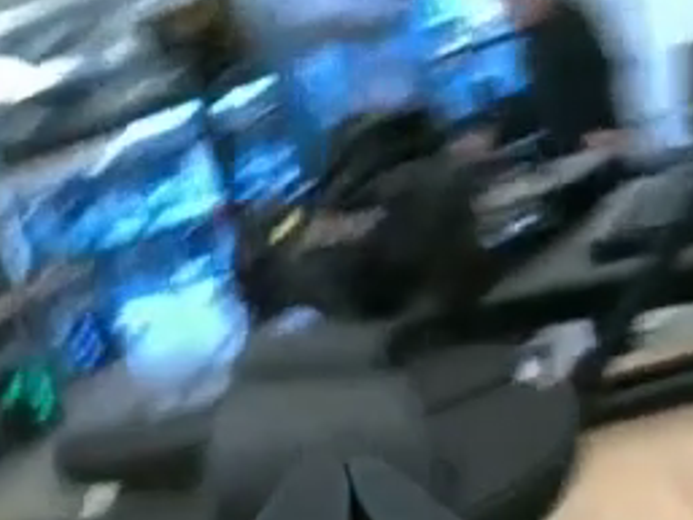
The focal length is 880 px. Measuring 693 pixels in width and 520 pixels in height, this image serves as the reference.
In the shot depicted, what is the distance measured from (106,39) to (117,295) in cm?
125.9

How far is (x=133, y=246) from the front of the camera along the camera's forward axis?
14.272ft

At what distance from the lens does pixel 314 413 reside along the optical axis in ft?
1.040

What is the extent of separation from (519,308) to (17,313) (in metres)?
3.649

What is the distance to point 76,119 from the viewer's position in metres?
4.301

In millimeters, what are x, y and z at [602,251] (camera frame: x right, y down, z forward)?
(301, -7, 1075)

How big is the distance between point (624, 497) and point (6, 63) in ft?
13.858

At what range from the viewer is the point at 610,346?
774mm

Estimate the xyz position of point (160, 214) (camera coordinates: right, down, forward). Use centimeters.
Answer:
(-94.3, -22.8, 436.7)

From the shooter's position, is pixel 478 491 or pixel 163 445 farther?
pixel 163 445

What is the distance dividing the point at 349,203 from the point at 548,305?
0.542m

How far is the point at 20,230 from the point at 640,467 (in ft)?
13.317

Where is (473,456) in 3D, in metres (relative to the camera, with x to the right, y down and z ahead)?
(0.045, 0.072, 0.318)

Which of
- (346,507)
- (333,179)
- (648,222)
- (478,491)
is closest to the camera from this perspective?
(346,507)

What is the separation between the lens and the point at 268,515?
0.085 meters

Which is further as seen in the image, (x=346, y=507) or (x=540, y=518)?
(x=540, y=518)

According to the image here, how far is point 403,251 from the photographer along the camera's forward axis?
0.597 metres

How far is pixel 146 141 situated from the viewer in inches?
171.10

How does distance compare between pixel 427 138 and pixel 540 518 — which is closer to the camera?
pixel 540 518

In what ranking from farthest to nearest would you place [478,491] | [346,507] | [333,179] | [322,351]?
[333,179], [322,351], [478,491], [346,507]

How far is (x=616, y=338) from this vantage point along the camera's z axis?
77.3cm

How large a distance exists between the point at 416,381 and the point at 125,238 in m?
4.089

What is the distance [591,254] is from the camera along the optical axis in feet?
3.572
